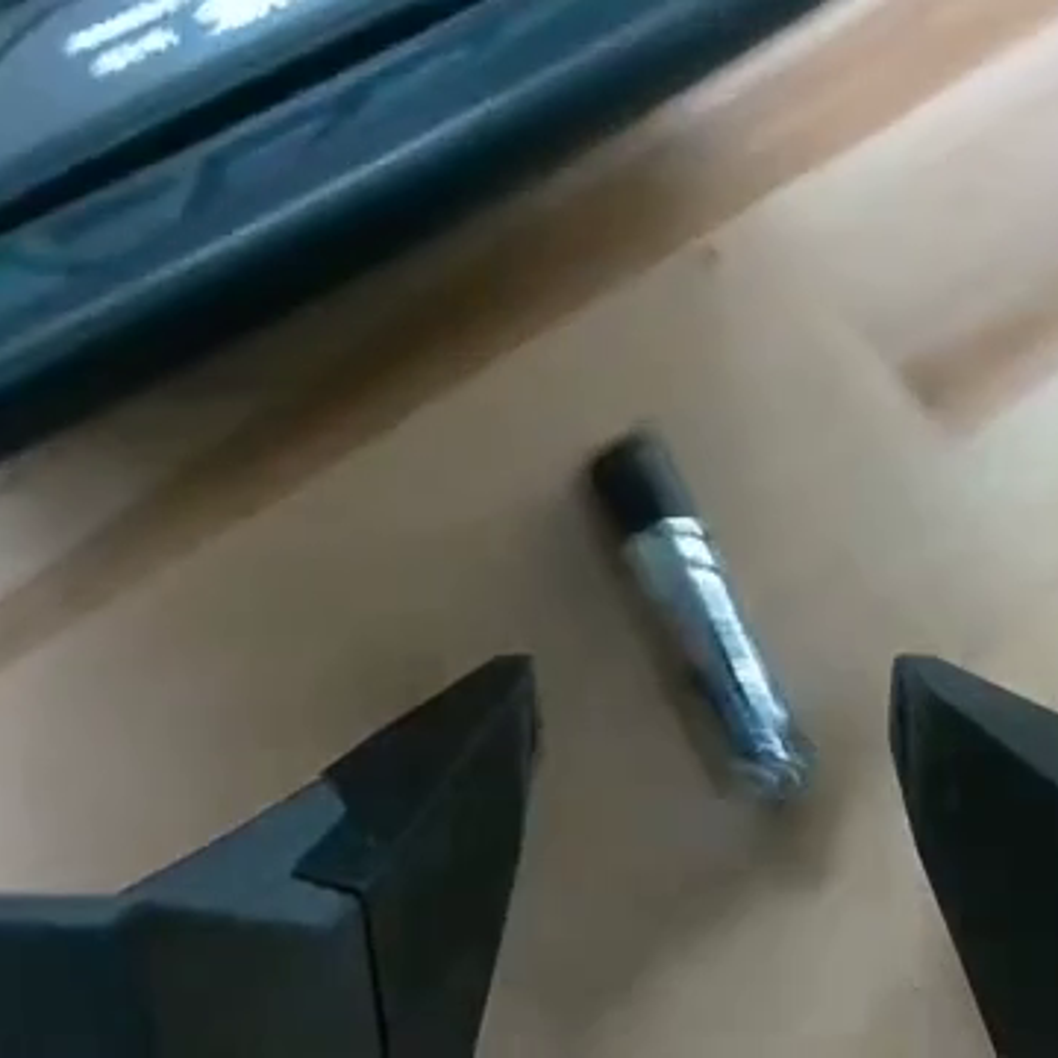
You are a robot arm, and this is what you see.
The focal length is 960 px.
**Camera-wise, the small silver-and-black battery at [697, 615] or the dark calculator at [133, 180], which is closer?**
The dark calculator.

